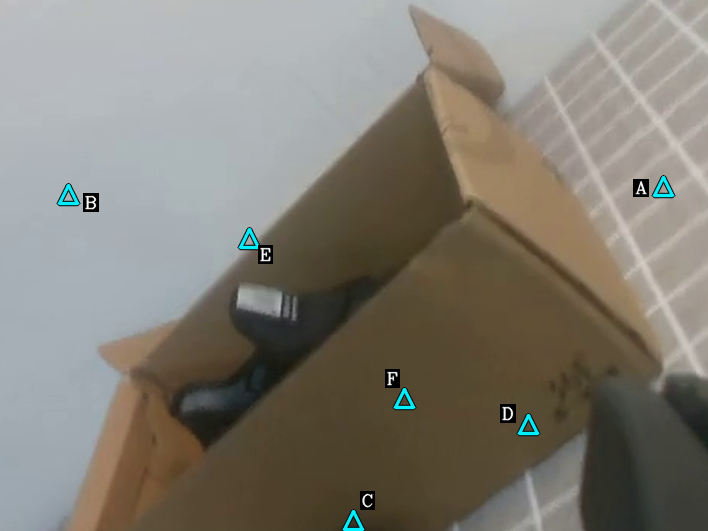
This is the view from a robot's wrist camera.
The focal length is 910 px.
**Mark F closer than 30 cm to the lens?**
no

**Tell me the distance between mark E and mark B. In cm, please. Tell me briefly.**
Approximately 16.2 cm.

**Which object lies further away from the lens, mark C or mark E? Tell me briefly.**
Farther: mark E

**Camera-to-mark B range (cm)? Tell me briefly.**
Looks like 78.5 cm.

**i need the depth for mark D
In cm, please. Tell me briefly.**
41.5 cm or so.

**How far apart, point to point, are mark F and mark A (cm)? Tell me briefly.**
Straight line: 21.7 cm.

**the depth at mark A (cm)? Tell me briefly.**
Maybe 52.1 cm.

